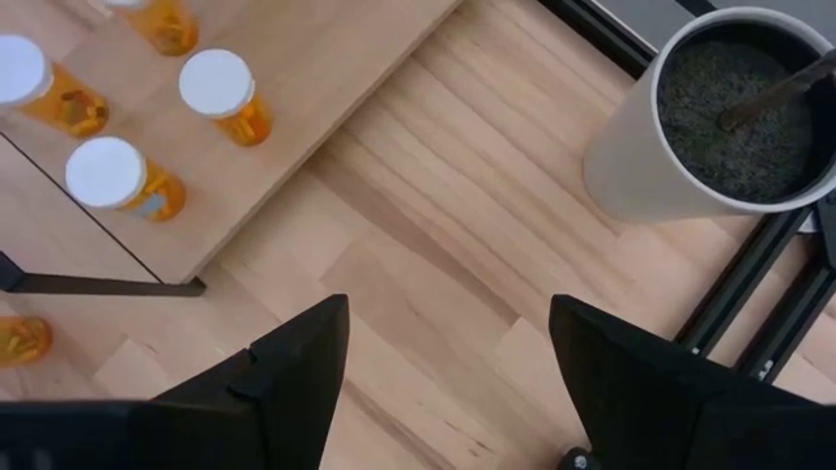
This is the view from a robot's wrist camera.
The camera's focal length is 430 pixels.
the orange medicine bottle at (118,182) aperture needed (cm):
4
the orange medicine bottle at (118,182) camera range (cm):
26
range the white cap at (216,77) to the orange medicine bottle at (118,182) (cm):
9
